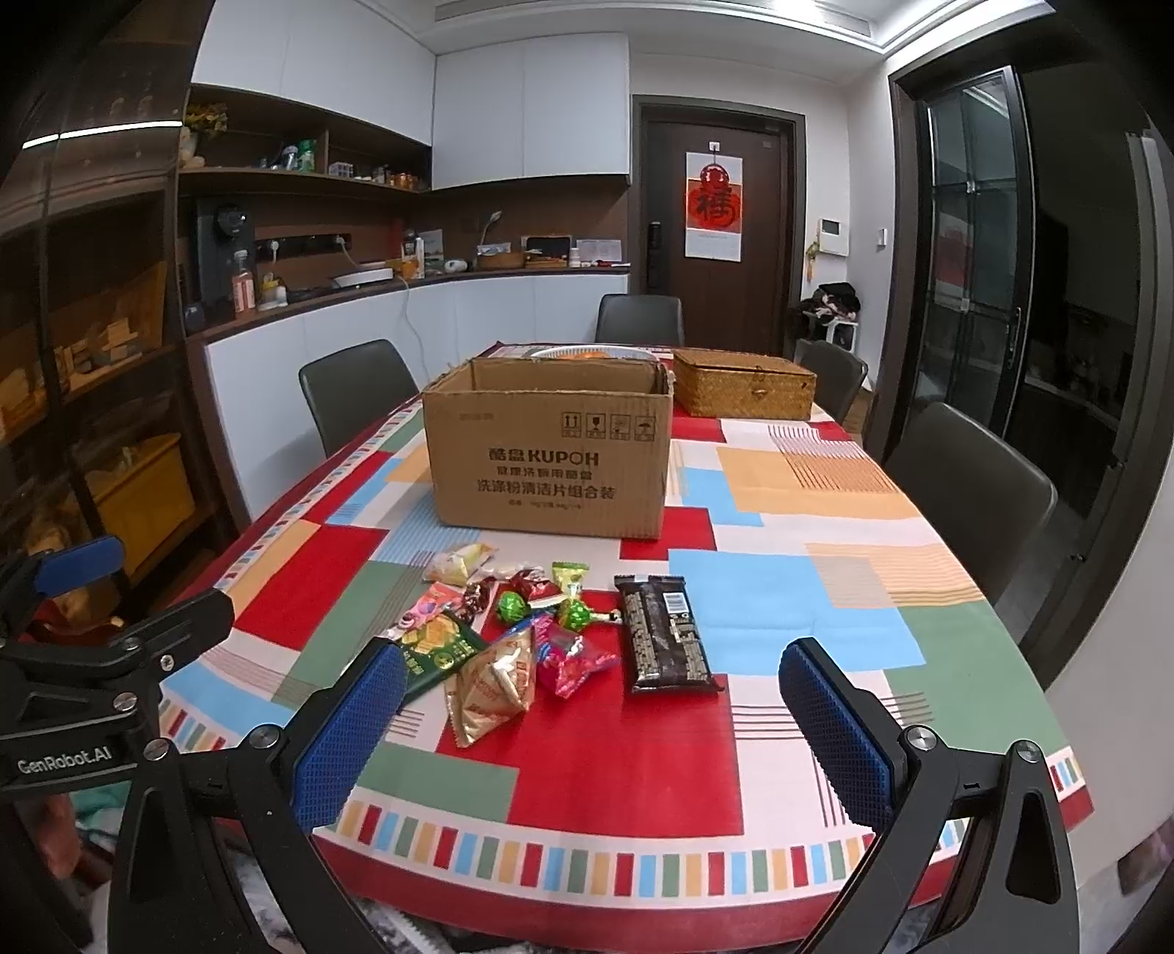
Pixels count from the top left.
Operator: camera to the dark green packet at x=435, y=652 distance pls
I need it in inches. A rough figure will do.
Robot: 12 inches
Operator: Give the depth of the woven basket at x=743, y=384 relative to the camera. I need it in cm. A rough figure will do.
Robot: 76 centimeters
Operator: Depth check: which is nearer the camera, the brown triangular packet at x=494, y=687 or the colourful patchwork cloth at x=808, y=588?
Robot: the brown triangular packet
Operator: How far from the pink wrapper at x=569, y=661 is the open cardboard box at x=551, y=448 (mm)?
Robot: 196 millimeters
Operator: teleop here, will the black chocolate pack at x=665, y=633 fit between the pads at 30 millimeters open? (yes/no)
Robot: no
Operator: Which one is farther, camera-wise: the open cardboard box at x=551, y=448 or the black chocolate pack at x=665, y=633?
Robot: the open cardboard box
